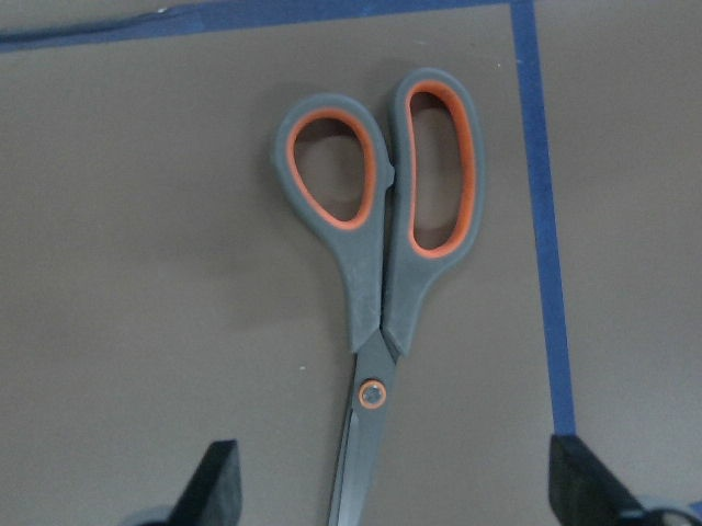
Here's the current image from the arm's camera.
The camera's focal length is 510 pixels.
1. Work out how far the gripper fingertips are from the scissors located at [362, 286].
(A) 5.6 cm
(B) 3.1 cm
A
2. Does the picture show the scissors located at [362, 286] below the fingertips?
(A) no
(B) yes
A
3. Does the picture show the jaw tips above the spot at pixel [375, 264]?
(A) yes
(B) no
B
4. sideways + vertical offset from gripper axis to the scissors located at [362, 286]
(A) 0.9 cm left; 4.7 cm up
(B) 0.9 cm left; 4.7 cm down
A
